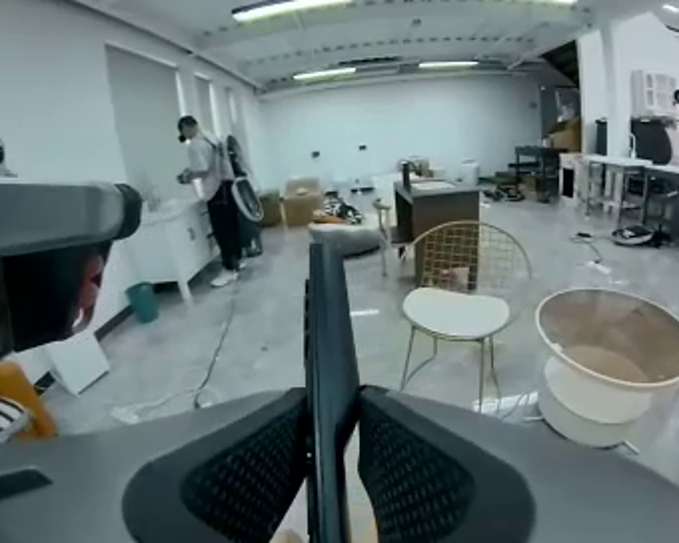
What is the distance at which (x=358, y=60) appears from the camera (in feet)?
14.705

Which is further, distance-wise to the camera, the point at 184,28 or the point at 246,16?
the point at 184,28

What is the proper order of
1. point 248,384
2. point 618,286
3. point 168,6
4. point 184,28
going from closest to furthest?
1. point 248,384
2. point 618,286
3. point 168,6
4. point 184,28

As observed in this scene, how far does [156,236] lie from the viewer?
7.613 ft

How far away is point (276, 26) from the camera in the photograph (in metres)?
3.052

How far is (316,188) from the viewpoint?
15.558 ft

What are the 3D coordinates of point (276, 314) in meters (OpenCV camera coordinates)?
(-0.464, 0.323, 2.212)

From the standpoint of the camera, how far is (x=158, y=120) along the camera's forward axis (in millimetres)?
2785

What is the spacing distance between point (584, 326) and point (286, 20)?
14.044 feet

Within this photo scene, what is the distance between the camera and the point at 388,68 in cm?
458.8

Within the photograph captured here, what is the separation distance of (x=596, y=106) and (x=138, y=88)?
632.1 cm

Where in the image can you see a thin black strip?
[328, 318]

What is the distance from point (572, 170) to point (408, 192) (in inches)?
135.29

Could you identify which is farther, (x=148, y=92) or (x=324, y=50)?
(x=324, y=50)

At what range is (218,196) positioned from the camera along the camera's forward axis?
2.694 meters

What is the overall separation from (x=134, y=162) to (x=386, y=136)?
163.54 inches

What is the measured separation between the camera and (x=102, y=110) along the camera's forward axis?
1986 mm

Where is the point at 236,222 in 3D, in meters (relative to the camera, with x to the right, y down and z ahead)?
(-1.025, -0.475, 2.875)
